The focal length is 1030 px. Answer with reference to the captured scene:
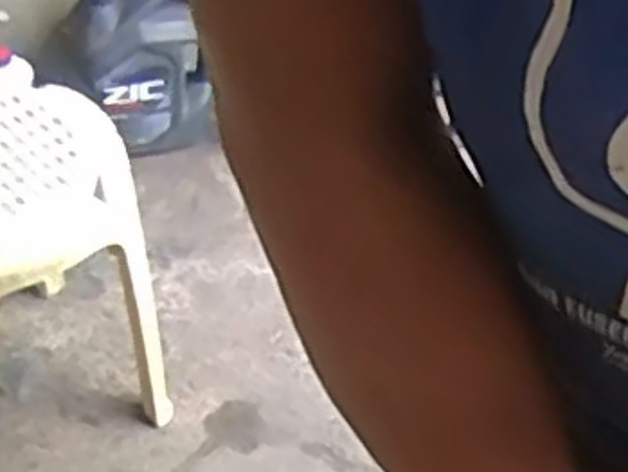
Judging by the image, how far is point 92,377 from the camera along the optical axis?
1415 mm

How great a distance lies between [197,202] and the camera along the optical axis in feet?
5.394

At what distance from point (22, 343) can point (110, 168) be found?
1.366 feet

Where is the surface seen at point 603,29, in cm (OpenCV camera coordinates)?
(6.2, -4.4, 22.4)

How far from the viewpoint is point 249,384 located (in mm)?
1413

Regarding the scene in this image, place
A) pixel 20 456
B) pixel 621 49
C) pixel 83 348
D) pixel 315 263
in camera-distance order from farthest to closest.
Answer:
pixel 83 348 → pixel 20 456 → pixel 315 263 → pixel 621 49

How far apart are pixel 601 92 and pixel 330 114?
4.22 inches

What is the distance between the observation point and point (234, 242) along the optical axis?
4.844 feet

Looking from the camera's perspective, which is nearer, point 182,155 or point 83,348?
point 83,348

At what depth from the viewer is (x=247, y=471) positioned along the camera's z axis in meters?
1.341

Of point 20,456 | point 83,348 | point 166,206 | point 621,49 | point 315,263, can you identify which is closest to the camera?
point 621,49

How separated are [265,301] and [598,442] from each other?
3.421 feet

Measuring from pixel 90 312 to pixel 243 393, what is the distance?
10.01 inches

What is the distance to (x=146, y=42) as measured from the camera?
1.569m

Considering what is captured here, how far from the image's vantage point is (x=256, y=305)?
1.469 metres

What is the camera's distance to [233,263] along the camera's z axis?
147.9cm

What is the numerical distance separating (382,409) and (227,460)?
3.274 ft

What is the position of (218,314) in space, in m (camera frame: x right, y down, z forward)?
(-0.136, 0.112, 1.468)

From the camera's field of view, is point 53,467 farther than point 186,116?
No

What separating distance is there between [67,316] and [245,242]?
0.896ft

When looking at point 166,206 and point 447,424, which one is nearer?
point 447,424

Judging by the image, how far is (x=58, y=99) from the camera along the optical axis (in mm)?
1174

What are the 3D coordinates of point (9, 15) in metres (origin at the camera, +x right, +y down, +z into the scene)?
(-0.453, -0.327, 1.550)
